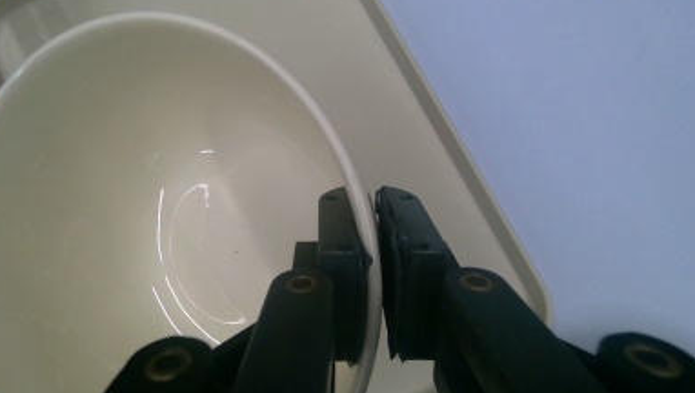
beige tray position in the image: (421, 148)
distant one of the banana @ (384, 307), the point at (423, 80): Not in this picture
the cream bowl @ (148, 230) distance from viewpoint: 15.9 centimeters
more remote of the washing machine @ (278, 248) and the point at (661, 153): Not in this picture
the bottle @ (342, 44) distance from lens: No bottle in this image
